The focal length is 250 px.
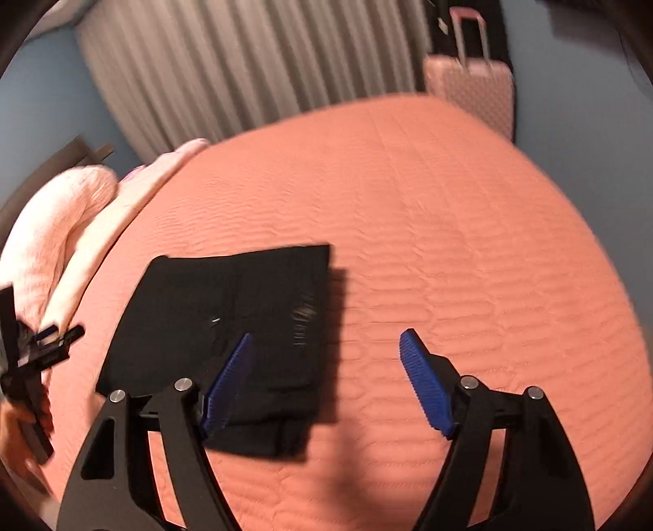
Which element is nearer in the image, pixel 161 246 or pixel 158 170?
pixel 161 246

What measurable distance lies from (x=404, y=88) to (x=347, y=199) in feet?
4.03

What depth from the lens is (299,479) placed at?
0.14 m

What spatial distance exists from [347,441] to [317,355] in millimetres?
76

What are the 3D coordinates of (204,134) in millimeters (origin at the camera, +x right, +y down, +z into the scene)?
(-840, -870, 1376)

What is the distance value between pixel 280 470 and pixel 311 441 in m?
0.04

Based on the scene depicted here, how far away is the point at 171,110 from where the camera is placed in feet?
4.04

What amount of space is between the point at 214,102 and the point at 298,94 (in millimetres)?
542

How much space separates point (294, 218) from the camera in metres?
0.38

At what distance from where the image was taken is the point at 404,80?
1.09 m

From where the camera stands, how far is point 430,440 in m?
0.14

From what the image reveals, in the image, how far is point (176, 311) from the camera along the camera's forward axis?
0.26 metres

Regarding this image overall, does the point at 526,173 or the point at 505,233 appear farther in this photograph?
the point at 526,173

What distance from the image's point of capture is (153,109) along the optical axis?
120.5cm

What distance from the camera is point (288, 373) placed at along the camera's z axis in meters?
0.18

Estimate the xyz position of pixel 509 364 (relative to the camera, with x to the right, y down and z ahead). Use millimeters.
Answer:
(154, 87, 162)
